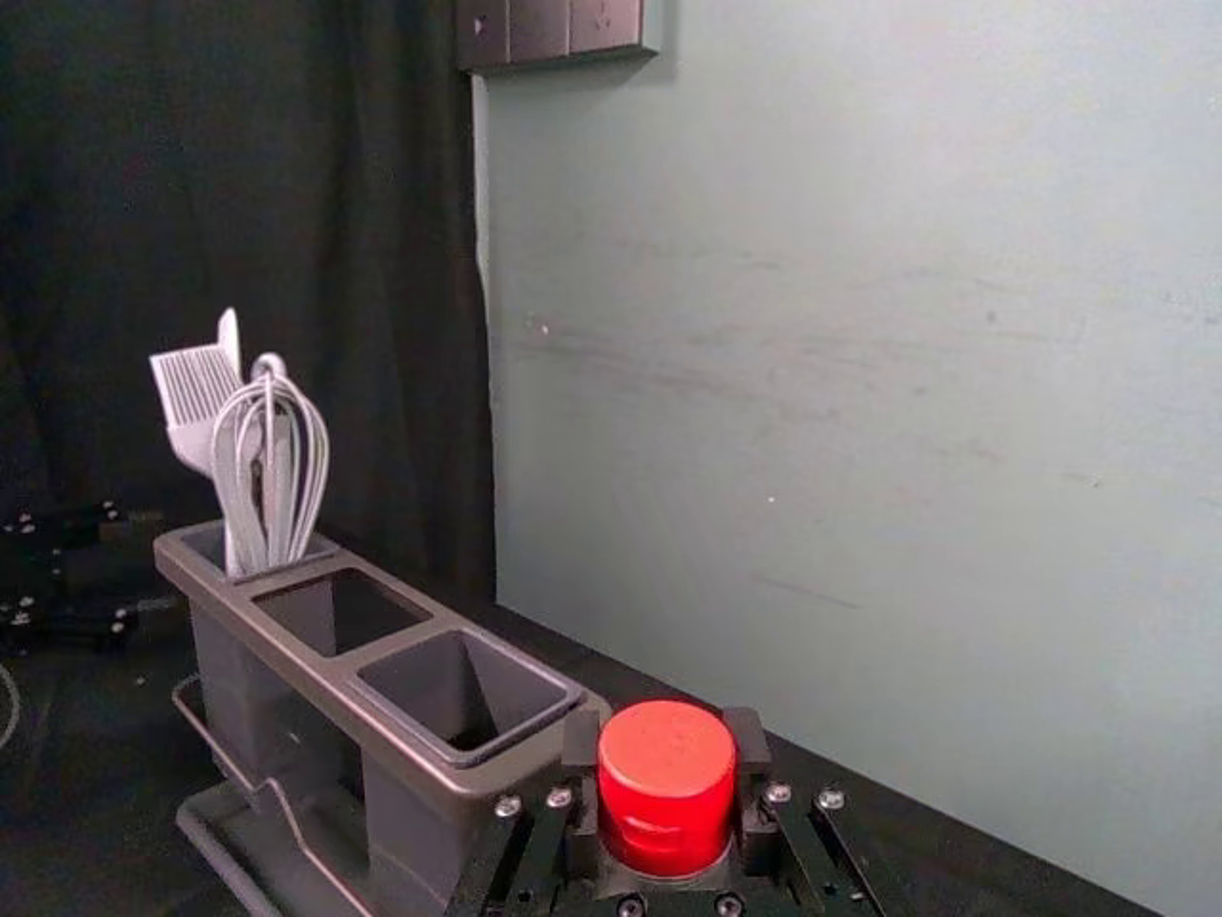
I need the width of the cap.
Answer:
24 mm
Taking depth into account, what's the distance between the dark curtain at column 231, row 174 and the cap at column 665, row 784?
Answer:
862 mm
